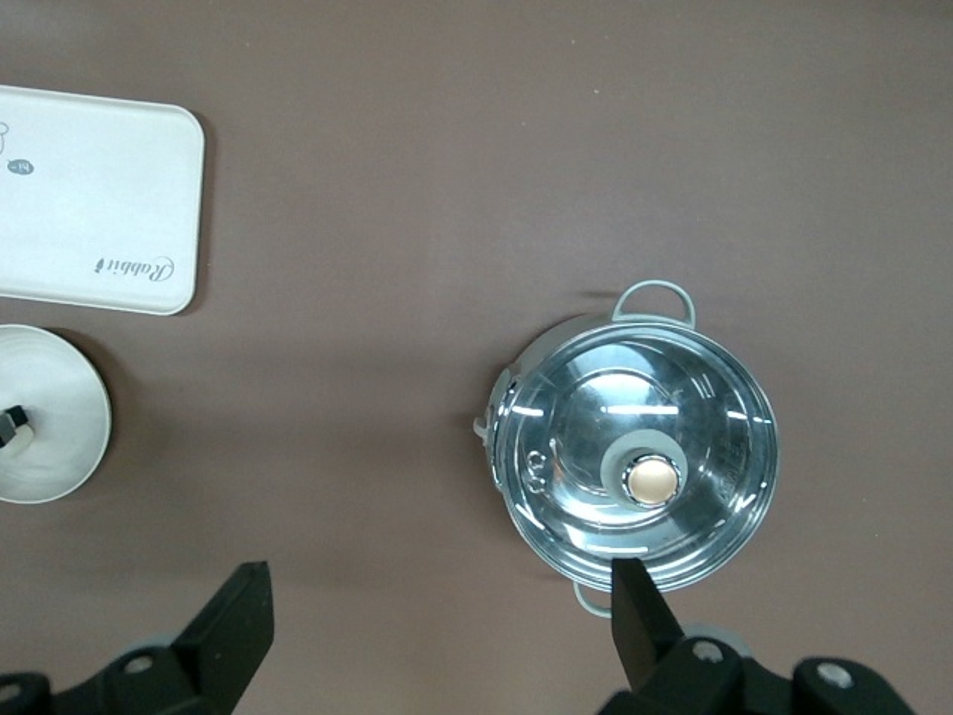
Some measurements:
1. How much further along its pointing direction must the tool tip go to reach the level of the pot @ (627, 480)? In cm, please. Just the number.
26.9
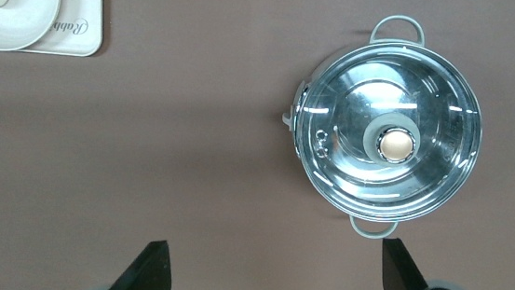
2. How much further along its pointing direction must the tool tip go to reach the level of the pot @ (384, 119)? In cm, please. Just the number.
27.5
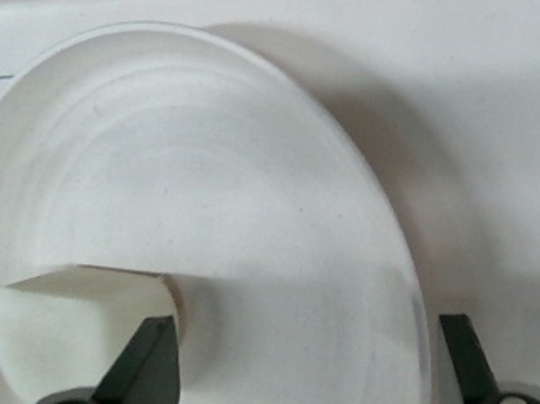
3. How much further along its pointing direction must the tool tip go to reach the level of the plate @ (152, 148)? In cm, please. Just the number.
8.2
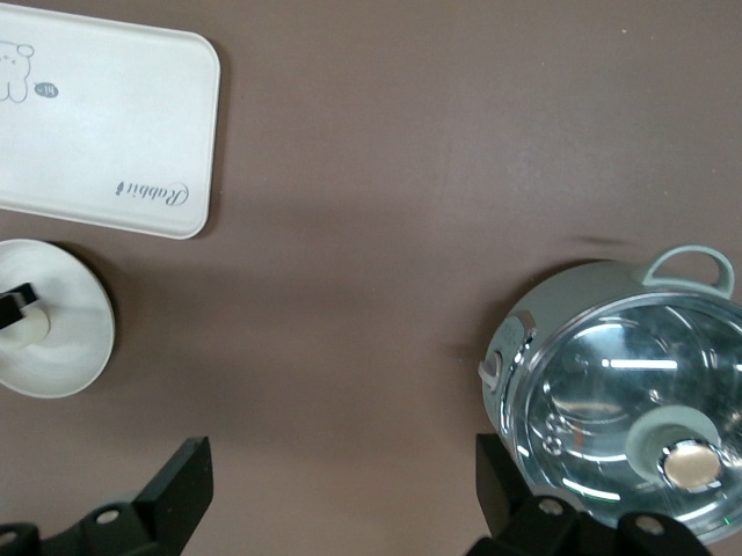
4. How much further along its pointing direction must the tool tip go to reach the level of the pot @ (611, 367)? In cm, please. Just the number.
28.3
